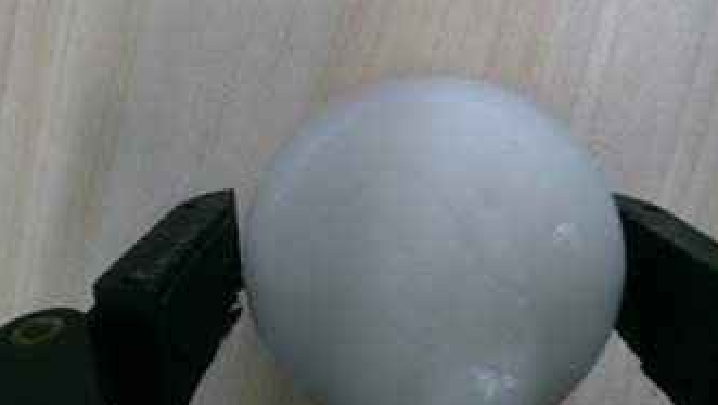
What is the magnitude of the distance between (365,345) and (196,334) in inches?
1.06

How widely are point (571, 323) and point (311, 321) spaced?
0.039m

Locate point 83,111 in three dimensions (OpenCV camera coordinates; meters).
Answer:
(-0.067, -0.022, 0.115)

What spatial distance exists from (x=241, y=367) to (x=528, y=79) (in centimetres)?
9.7

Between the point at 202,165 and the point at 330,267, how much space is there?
0.191 feet

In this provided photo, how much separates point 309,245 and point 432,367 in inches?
1.00

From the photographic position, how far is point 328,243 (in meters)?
0.070

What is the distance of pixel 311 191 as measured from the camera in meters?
0.070

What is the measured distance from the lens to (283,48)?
11.0 centimetres

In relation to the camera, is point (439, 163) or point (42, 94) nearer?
point (439, 163)

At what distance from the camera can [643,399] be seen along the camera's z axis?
0.110 meters

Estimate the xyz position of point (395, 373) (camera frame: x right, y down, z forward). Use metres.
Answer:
(0.005, 0.025, 0.070)

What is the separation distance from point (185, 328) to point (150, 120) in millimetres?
62

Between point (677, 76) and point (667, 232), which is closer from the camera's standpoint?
point (667, 232)

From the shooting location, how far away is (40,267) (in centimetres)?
12.0

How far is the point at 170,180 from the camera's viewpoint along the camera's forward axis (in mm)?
115

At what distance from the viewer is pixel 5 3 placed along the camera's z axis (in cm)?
11.4

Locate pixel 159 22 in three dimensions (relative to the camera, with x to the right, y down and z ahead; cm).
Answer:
(-4.8, -4.3, 11.2)

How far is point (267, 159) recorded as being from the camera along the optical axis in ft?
0.368

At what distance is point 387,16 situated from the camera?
107 millimetres

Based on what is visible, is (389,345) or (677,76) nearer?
(389,345)
